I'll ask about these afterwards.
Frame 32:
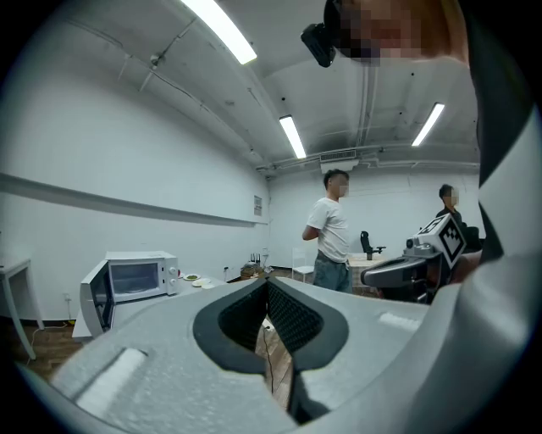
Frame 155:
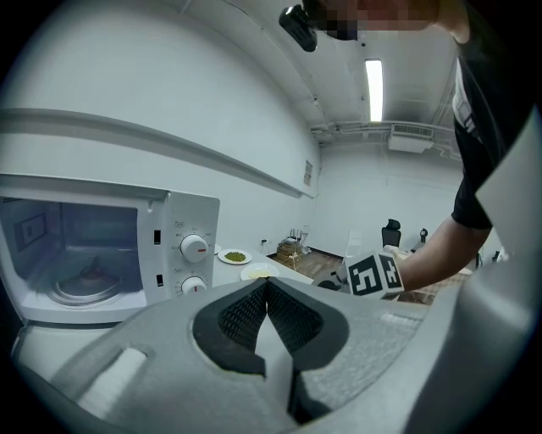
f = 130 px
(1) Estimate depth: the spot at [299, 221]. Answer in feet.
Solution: 9.9
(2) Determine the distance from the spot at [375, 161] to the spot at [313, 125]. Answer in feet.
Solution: 5.7
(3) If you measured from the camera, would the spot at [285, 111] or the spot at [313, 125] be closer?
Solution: spot at [285, 111]
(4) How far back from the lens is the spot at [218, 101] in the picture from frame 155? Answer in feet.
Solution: 3.3
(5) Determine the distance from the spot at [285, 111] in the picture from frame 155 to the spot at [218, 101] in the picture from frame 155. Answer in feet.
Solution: 4.2
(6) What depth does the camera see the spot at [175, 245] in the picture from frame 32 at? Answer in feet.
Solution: 5.5
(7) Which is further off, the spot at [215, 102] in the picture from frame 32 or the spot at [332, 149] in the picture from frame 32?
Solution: spot at [332, 149] in the picture from frame 32
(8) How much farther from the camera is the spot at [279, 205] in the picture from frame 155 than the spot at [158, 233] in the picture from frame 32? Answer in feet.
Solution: 3.0
